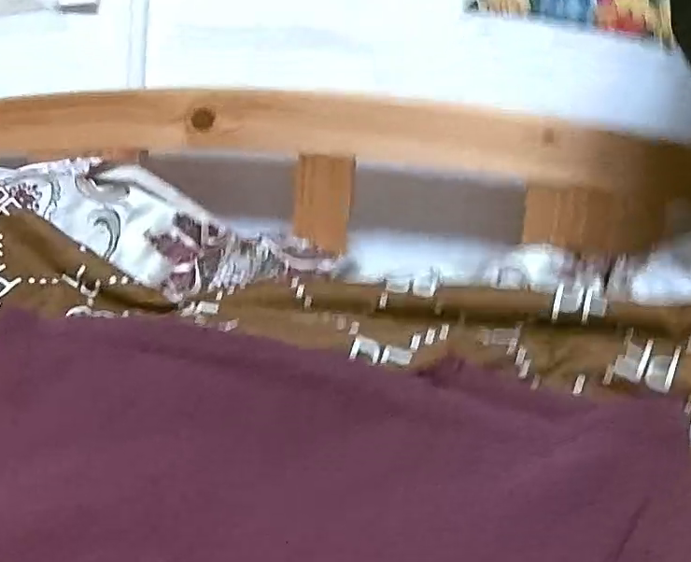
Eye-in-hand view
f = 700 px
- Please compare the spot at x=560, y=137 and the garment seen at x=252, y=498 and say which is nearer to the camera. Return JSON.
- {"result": "garment seen at x=252, y=498"}
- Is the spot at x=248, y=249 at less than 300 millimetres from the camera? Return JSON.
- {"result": false}
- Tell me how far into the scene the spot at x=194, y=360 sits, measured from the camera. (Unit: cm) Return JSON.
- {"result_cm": 35.5}
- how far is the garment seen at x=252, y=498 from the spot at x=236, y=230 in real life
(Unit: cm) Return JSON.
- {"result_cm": 35.1}
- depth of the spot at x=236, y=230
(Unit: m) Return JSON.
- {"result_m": 0.599}
